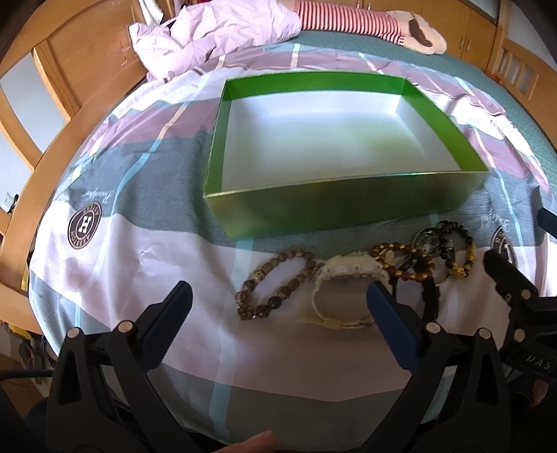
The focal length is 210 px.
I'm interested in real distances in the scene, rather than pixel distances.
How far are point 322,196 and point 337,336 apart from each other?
112 millimetres

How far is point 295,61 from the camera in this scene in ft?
1.376

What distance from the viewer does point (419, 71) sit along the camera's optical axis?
0.418m

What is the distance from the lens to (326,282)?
176mm

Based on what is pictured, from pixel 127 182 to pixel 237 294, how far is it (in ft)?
0.734

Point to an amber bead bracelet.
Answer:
(400,261)

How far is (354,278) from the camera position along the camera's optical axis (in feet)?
0.575

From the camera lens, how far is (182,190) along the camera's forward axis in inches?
9.10

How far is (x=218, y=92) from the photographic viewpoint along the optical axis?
1.175 ft

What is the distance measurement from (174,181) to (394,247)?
26.0 cm

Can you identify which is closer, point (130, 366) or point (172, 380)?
point (130, 366)

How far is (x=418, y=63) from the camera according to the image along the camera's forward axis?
0.476 m

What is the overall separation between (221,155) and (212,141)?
25mm

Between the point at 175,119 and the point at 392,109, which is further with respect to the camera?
the point at 175,119

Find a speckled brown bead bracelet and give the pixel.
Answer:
(275, 286)

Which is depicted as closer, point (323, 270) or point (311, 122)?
point (323, 270)

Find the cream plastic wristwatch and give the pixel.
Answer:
(344,279)

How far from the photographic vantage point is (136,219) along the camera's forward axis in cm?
22.0

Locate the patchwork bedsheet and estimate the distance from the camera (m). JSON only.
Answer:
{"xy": [139, 265], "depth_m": 0.190}

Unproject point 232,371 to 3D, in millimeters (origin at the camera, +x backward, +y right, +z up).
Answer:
(-141, -38, -122)

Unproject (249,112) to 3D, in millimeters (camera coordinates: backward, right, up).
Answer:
(-287, -44, 163)
